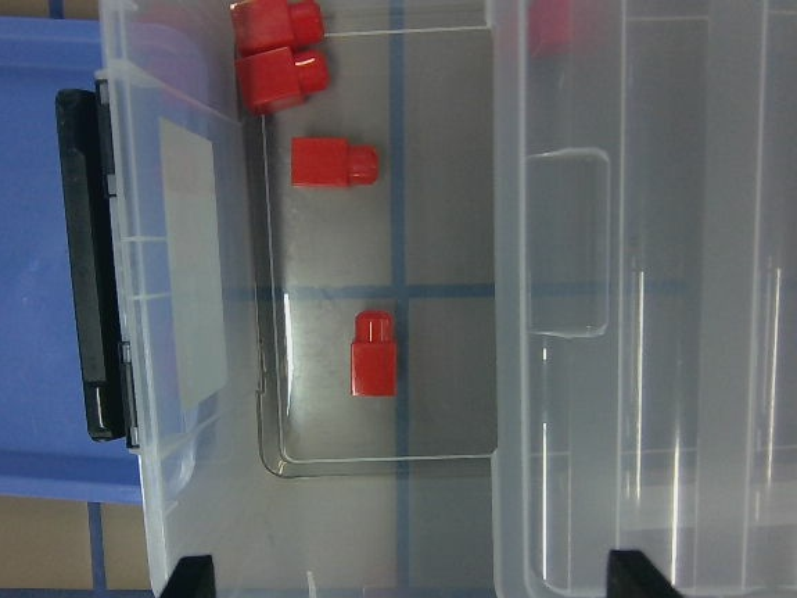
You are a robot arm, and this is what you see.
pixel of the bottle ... not visible
